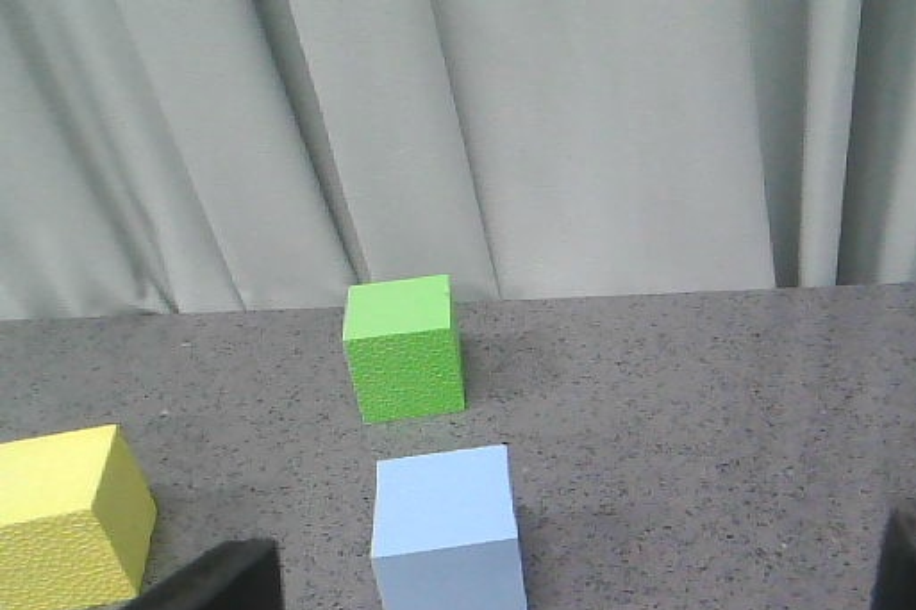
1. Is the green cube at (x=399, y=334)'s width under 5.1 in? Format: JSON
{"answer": true}
